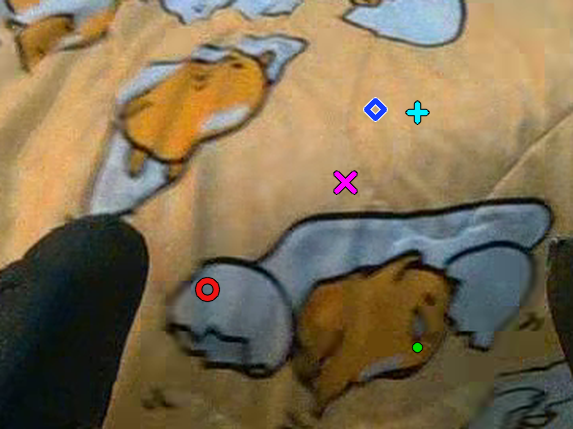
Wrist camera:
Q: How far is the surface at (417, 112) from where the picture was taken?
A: The distance from the camera to the surface at (417, 112) is 19.3 inches.
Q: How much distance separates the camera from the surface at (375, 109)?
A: Looking through the camera, the surface at (375, 109) is about 19.3 inches away.
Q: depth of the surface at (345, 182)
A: The camera's distance to the surface at (345, 182) comes out to 18.2 inches.
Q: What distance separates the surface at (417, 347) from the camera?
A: From the viewpoint of this photo, the surface at (417, 347) is 20.3 inches away.
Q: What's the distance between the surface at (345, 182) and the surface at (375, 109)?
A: The distance of the surface at (345, 182) from the surface at (375, 109) is about 2.7 inches.
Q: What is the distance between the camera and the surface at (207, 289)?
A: Relative to the camera, the surface at (207, 289) sits at a depth of 18.0 inches.
